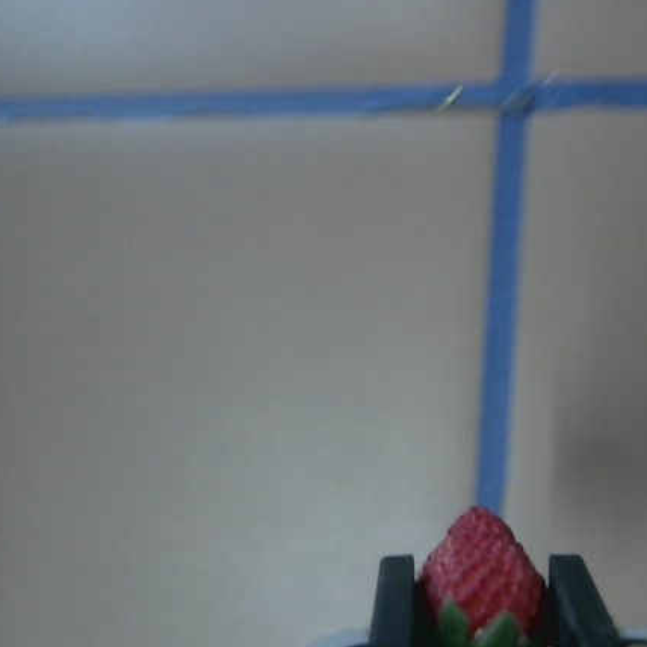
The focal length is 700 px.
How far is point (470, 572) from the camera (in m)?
0.143
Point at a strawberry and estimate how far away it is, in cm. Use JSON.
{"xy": [481, 587], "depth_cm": 13.9}
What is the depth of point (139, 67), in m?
0.247
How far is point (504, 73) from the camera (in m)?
0.217
